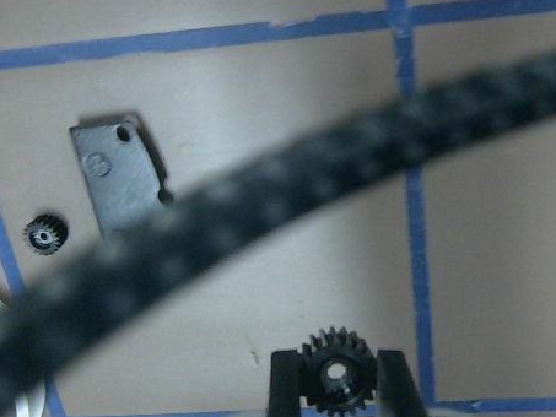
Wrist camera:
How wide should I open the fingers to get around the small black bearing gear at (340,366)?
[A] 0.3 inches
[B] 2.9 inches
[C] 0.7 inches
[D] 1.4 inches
C
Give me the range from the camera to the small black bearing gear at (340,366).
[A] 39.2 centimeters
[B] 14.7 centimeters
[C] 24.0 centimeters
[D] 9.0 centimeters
B
